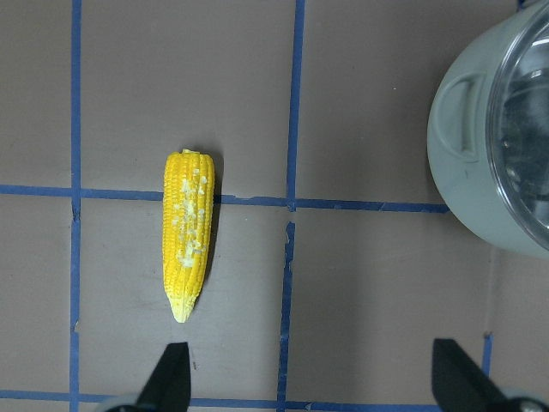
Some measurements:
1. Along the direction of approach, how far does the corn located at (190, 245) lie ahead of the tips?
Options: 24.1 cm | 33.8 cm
24.1 cm
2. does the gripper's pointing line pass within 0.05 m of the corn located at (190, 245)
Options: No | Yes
No
